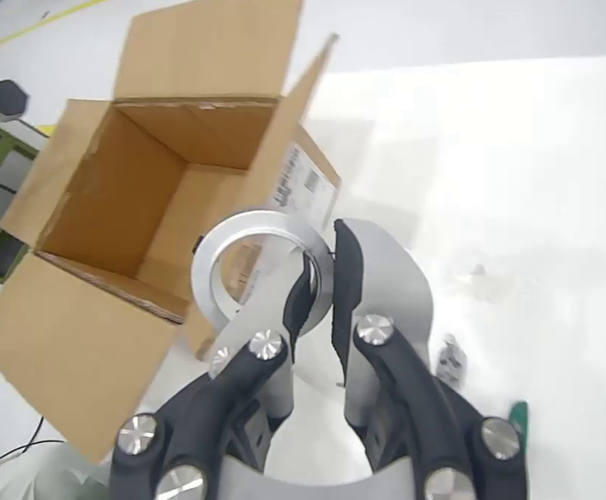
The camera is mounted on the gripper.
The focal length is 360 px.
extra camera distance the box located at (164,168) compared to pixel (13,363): 8.6 in
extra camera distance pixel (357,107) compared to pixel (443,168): 3.6 in
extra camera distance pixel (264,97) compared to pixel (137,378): 1.8 in
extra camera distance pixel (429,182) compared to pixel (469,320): 2.7 in
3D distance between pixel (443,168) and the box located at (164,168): 17.1 in
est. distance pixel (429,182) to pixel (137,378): 14.5 in
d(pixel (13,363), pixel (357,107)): 20.4 in
